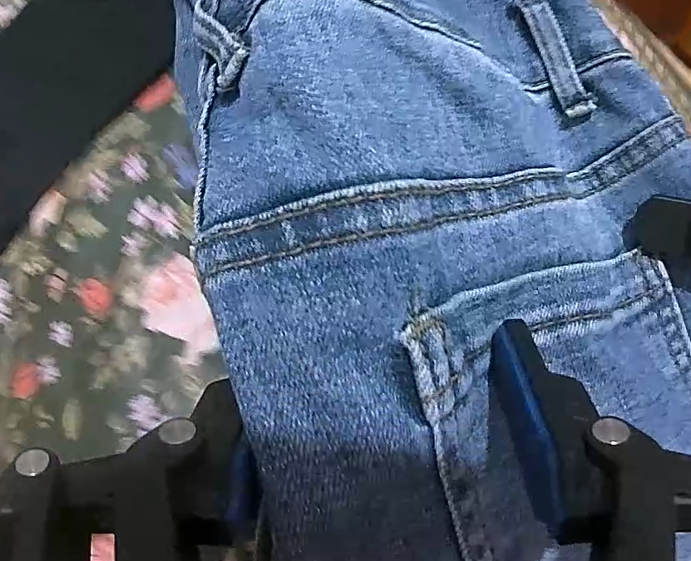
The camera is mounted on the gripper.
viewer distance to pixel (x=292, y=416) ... 9.1cm.
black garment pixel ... (x=36, y=119)
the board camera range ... Not found.
